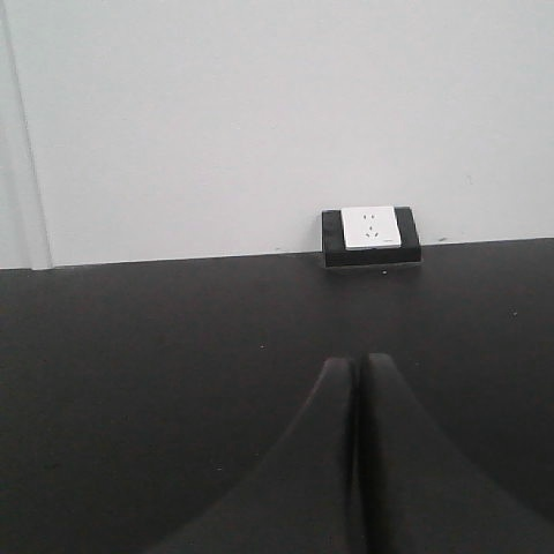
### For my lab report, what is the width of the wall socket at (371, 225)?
85 millimeters

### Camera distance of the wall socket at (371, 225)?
884 millimeters

